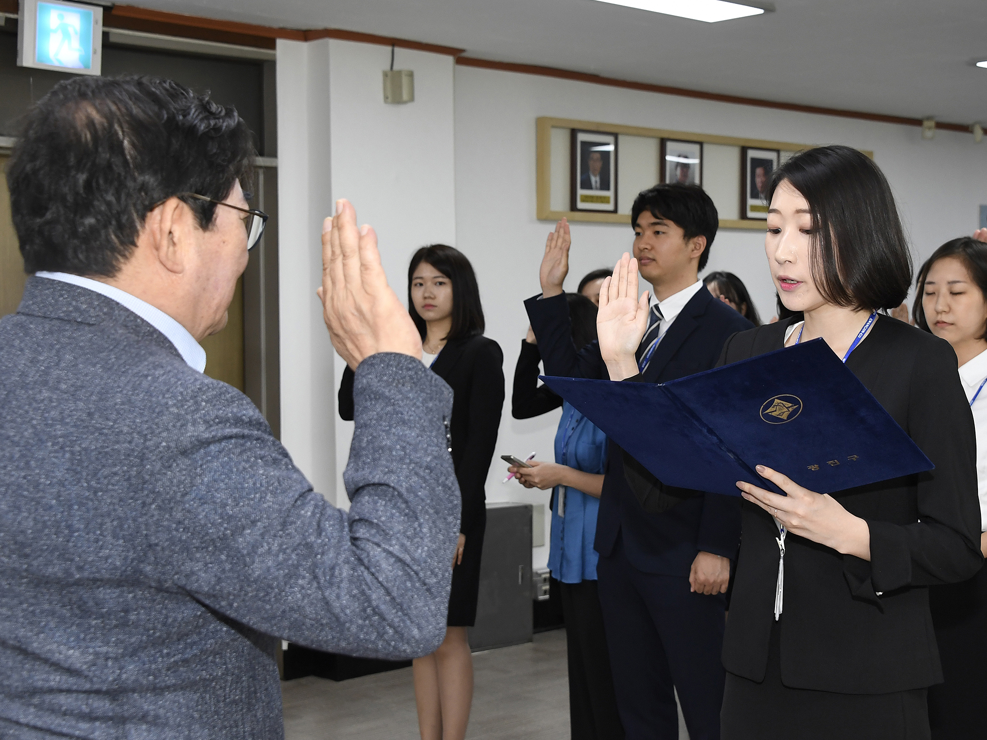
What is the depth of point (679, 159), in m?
6.64
